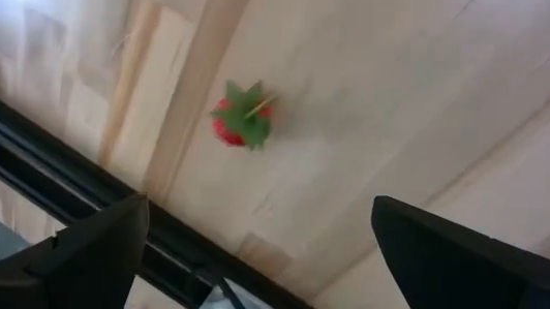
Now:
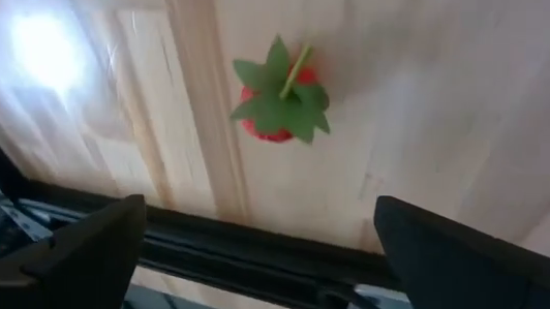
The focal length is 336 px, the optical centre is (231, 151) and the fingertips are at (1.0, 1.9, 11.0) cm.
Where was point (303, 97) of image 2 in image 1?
[257, 124]
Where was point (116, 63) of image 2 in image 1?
[135, 37]
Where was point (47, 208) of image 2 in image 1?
out of view
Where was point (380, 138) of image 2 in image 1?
[287, 175]
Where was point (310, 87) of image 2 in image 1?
[264, 120]
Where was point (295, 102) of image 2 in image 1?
[251, 125]
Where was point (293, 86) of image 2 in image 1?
[255, 114]
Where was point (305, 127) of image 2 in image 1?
[251, 143]
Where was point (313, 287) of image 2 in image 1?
[188, 273]
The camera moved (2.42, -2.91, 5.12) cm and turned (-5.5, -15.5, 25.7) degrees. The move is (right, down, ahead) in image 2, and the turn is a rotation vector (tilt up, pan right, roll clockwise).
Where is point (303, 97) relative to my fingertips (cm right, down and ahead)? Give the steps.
Same point in image 1: (257, 124)
Lens distortion: small
Without the rotation = (257, 124) rotated by (5.5, 15.5, -25.7) degrees = (327, 59)
Parallax in y = 59 - 97 = -38 px
Pixels from centre = 59 - 151 = -92 px
Depth = (focal length * move down - pixels from centre * move ahead) / parallax = (336 * (-2.91) - (-92) * 5.12) / (-38) = (-977.76 - (-471.04)) / (-38) = -506.72 / (-38) = 13.3 cm
Right of the camera = (x - centre x) * depth / focal length = (303 - 231) * 13.3 / 336 = 2.9 cm
Down from the camera = (y - centre y) * depth / focal length = (97 - 151) * 13.3 / 336 = -2.1 cm
From the fingertips = (right, down, depth) - fingertips = (2.9, -2.1, 13.3) - (1.0, 1.9, 11.0) = (1.9, -4.0, 2.3) cm
If I closed now, would that point be between the fingertips? no
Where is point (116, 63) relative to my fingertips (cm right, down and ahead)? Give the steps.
Same point in image 1: (135, 37)
Lens distortion: small
Without the rotation = (135, 37) rotated by (5.5, 15.5, -25.7) degrees = (179, 41)
Parallax in x = 179 - 116 = 63 px
Pixels from centre = 179 - 231 = -52 px
Depth = (focal length * move right - pixels from centre * move ahead) / parallax = (336 * 2.42 - (-52) * 5.12) / 63 = (813.12 - (-266.24)) / 63 = 1079.36 / 63 = 17.1 cm
Right of the camera = (x - centre x) * depth / focal length = (116 - 231) * 17.1 / 336 = -5.9 cm
Down from the camera = (y - centre y) * depth / focal length = (63 - 151) * 17.1 / 336 = -4.5 cm
From the fingertips = (right, down, depth) - fingertips = (-5.9, -4.5, 17.1) - (1.0, 1.9, 11.0) = (-6.9, -6.4, 6.1) cm
If I closed now, would that point be between the fingertips? no
